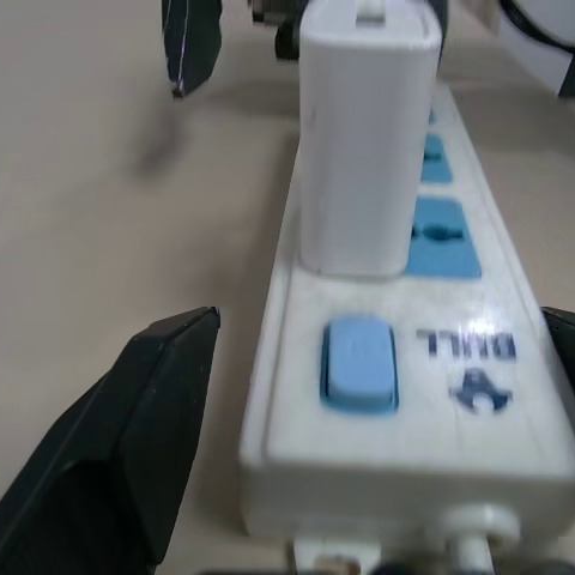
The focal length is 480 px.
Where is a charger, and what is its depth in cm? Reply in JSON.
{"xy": [364, 132], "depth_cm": 8.4}
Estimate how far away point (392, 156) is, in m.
0.087
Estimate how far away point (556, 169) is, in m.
0.223
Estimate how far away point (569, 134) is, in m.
0.254
